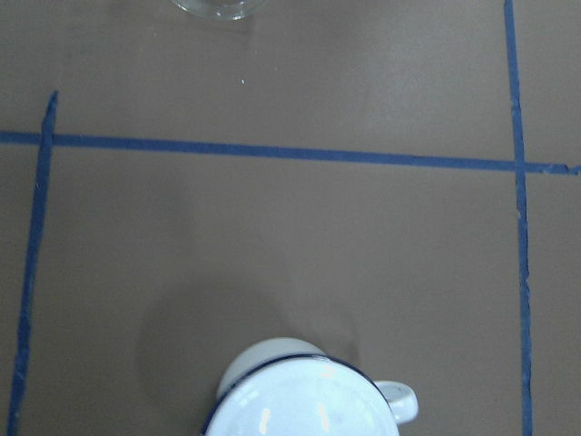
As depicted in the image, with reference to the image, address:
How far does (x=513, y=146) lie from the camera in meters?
0.358

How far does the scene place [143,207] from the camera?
31.9cm

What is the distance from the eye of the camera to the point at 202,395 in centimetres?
31.0

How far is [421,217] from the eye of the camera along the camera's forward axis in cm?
34.2

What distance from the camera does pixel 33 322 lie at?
0.303 metres

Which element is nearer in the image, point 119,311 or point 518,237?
point 119,311

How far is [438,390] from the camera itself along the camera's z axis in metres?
0.328

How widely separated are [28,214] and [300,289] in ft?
0.689

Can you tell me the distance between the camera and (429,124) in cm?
35.1

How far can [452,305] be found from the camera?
33.7 centimetres

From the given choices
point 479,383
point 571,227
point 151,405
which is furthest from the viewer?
point 571,227

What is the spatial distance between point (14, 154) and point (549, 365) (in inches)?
17.80

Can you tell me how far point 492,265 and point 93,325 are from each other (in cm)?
31.3

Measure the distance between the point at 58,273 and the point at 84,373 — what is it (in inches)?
2.94

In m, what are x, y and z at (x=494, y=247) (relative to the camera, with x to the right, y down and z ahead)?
(0.168, 0.023, 0.347)

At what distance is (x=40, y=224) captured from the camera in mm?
310

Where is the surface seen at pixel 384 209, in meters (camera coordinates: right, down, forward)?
(0.076, -0.008, 0.339)

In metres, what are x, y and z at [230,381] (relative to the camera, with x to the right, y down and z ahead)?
(-0.044, 0.118, 0.307)

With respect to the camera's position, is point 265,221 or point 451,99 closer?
point 265,221

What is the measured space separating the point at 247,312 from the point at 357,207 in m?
0.119

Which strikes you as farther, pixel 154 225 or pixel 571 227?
pixel 571 227

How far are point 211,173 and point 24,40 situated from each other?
0.580ft

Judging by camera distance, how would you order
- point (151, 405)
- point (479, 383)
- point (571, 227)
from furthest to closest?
1. point (571, 227)
2. point (479, 383)
3. point (151, 405)
